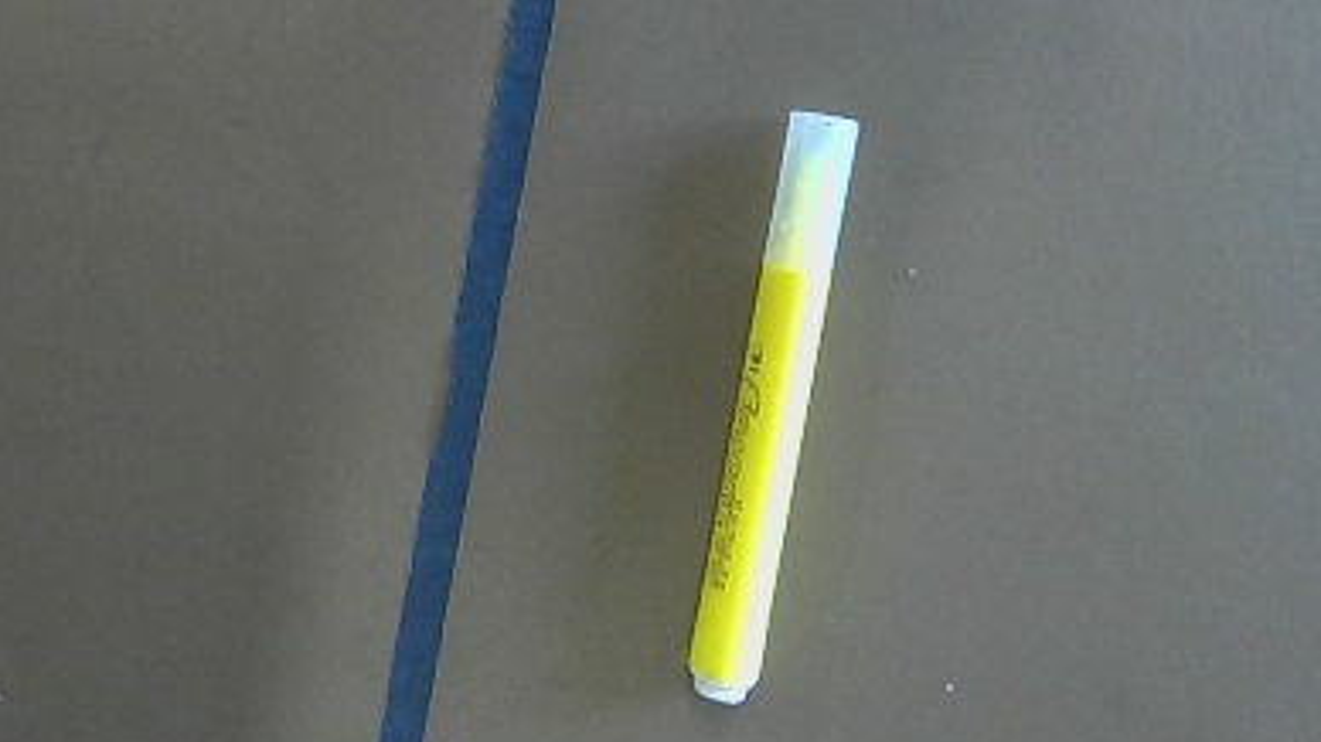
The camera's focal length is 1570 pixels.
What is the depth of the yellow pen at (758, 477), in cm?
34.9
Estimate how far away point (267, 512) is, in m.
0.362
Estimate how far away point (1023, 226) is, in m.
0.361
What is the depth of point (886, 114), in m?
0.361
